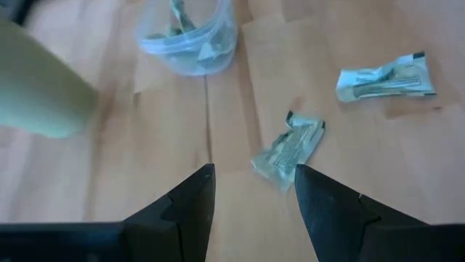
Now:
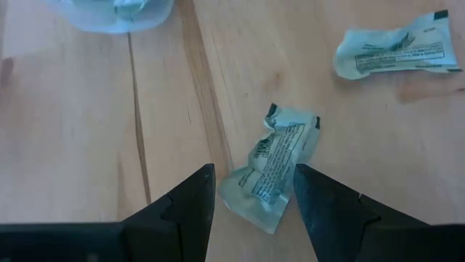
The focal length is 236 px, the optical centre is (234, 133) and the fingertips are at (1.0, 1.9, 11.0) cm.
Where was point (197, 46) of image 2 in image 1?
[247, 82]
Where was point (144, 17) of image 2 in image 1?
[215, 65]
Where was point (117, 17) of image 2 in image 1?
[198, 65]
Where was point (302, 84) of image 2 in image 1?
[315, 102]
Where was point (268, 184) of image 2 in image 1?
[283, 159]
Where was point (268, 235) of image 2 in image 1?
[283, 192]
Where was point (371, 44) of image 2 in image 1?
[362, 77]
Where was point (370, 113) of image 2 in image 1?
[363, 124]
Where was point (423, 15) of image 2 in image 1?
[403, 56]
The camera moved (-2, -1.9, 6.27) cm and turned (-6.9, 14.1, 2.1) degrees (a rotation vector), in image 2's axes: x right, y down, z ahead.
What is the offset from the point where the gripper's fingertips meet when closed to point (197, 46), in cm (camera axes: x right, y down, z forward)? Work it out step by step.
In image 1: (247, 82)
Lens distortion: small
Without the rotation = (247, 82) rotated by (6.9, -14.1, -2.1) degrees = (185, 51)
Shift in x = 185 - 197 = -12 px
Pixels from centre = 185 - 234 = -49 px
Depth = (focal length · move right - pixels from centre · move ahead) / shift = (236 · (-2) - (-49) · 6.27) / (-12) = (-472 - (-307.23)) / (-12) = -164.77 / (-12) = 13.7 cm
Right of the camera = (x - centre x) · depth / focal length = (197 - 234) · 13.7 / 236 = -2.1 cm
Down from the camera = (y - centre y) · depth / focal length = (46 - 133) · 13.7 / 236 = -5.1 cm
Offset = (right, down, depth) - fingertips = (-2.1, -5.1, 13.7) - (1.0, 1.9, 11.0) = (-3.1, -7.0, 2.7) cm
Would closing now pinch that exact spot? no
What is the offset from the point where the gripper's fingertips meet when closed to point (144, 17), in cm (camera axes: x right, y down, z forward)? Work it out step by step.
In image 1: (215, 65)
Lens distortion: small, but the shift is too small to rely on once the turn is undone
Depth by eye ≈ 13.5 cm
Right of the camera = (x - centre x) · depth / focal length = (144 - 234) · 13.5 / 236 = -5.1 cm
Down from the camera = (y - centre y) · depth / focal length = (17 - 133) · 13.5 / 236 = -6.6 cm
Offset = (right, down, depth) - fingertips = (-5.1, -6.6, 13.5) - (1.0, 1.9, 11.0) = (-6.1, -8.5, 2.5) cm
Would closing now pinch that exact spot? no
